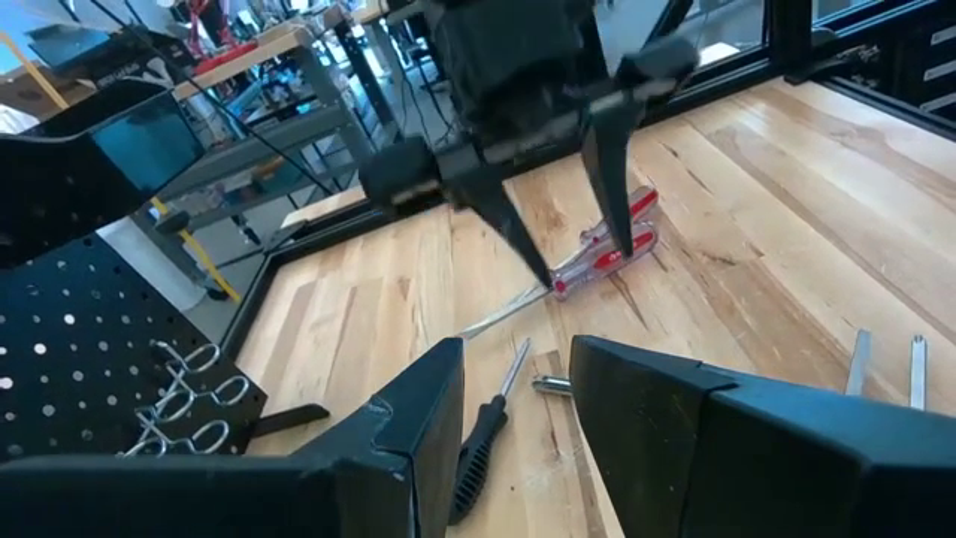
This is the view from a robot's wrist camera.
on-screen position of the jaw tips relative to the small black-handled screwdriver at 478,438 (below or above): above
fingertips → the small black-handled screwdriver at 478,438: 9 in
